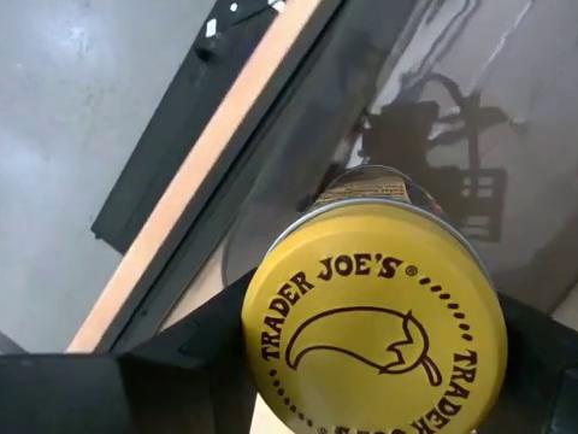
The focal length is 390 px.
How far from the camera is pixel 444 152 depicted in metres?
0.167

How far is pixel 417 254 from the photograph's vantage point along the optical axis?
0.063m

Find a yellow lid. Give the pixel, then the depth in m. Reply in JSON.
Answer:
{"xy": [372, 332], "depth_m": 0.067}

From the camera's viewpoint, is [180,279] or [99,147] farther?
[99,147]

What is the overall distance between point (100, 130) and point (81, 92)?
0.124m

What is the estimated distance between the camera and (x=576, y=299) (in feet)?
0.544

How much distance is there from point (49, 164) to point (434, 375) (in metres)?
1.427

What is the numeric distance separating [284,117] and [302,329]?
0.117 m

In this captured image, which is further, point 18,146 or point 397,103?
point 18,146

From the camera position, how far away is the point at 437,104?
0.164m

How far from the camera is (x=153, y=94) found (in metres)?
1.131

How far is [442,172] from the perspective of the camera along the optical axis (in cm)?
16.9

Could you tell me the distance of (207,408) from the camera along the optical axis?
0.061 metres

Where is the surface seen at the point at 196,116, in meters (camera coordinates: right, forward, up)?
(-0.133, 0.577, 0.146)

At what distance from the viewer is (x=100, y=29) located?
1.132 m

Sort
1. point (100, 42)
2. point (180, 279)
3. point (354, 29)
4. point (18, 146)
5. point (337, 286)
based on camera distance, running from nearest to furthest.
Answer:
point (337, 286)
point (354, 29)
point (180, 279)
point (100, 42)
point (18, 146)

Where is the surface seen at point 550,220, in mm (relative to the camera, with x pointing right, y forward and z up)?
(113, 162, -1)

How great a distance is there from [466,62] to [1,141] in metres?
1.501
